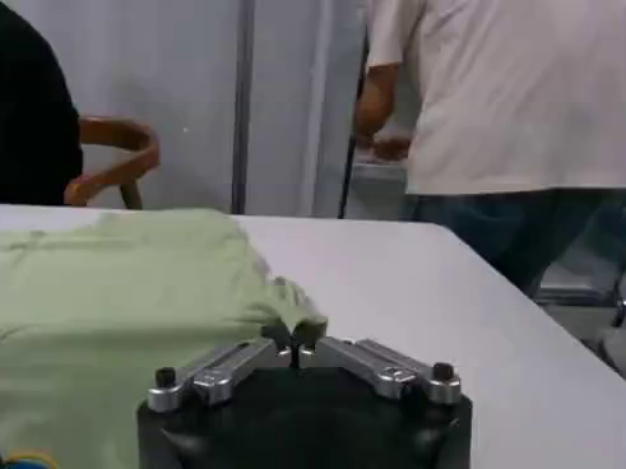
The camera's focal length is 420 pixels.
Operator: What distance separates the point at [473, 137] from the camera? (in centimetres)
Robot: The depth is 75.0 centimetres.
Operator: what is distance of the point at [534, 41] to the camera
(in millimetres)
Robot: Around 714 millimetres.
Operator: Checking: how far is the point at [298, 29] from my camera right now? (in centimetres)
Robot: Estimated at 168.4 centimetres.
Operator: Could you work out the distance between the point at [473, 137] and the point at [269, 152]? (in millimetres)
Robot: ~1207 millimetres
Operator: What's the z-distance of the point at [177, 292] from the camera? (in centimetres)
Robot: The camera is 40.5 centimetres from the point at [177, 292].
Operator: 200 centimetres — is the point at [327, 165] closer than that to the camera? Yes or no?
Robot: Yes.
